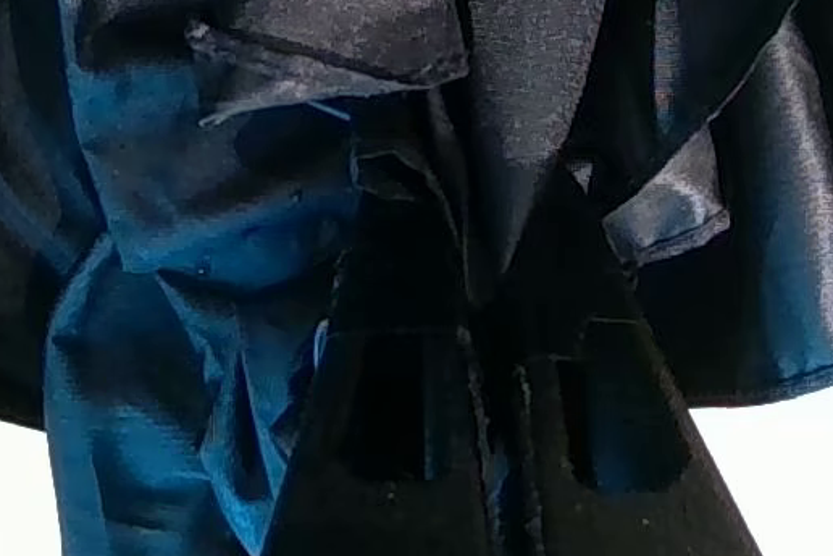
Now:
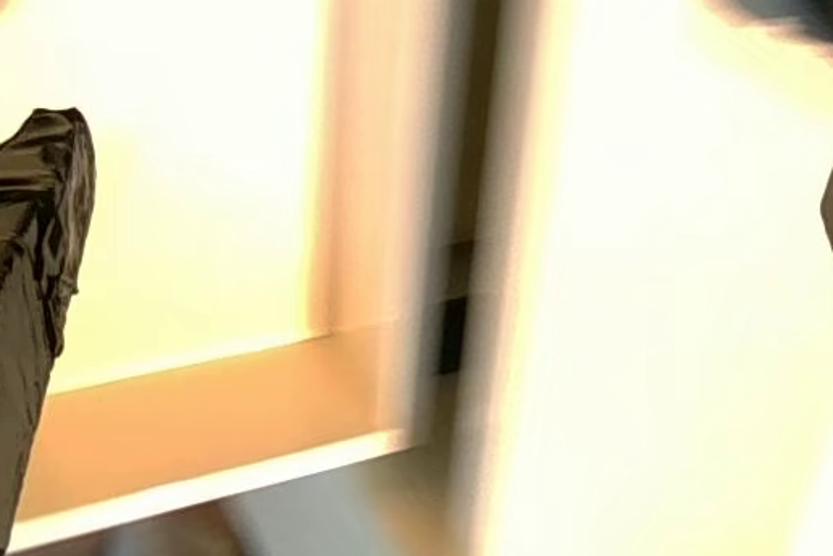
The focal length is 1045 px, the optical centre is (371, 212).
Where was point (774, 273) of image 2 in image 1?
out of view
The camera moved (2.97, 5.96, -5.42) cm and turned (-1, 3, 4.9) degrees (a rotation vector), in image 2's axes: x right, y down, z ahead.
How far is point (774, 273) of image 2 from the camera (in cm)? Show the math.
Same point in image 1: out of view, so can't triangulate
Estimated depth ≈ 38.3 cm
